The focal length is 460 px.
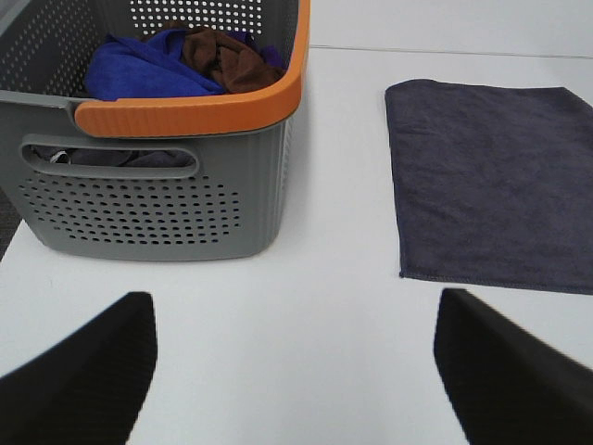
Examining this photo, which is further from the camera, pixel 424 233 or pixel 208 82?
pixel 208 82

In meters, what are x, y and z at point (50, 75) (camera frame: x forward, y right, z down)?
(0.479, -0.254, -0.132)

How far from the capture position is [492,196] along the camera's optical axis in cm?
50.9

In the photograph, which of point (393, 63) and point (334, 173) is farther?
point (393, 63)

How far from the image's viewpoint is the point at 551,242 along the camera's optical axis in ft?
1.539

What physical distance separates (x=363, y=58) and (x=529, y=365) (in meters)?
0.665

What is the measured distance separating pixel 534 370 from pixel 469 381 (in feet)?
0.083

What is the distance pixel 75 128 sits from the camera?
11.54 inches

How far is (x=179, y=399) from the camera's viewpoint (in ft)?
1.150

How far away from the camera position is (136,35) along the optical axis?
61.9cm

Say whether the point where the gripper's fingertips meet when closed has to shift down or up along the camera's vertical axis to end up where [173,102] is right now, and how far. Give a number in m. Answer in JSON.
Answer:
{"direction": "up", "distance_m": 0.093}

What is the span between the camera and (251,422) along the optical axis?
1.120 ft

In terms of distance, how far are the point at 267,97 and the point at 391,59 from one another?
0.465m

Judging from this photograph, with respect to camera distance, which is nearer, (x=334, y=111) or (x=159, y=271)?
(x=159, y=271)

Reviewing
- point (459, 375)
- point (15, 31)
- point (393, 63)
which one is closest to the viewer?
point (459, 375)

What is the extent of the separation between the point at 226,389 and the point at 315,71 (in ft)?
1.522

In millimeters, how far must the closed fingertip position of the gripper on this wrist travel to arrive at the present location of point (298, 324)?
285

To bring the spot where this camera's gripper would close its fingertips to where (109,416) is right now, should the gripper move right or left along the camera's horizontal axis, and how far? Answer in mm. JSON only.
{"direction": "left", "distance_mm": 37}

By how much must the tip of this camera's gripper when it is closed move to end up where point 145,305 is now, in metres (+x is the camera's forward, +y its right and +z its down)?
(-0.010, -0.036, -0.007)

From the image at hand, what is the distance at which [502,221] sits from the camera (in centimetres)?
48.5

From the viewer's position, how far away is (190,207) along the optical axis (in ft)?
1.194

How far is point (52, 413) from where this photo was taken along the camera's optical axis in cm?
7.1

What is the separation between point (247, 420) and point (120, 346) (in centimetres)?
27.7

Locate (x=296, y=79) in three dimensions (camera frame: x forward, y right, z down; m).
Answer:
(0.307, 0.001, -0.082)

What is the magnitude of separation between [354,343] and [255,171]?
0.169m

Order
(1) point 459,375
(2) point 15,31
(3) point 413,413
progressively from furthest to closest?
(2) point 15,31 > (3) point 413,413 > (1) point 459,375

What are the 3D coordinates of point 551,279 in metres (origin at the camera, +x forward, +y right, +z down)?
(0.439, 0.245, 0.074)
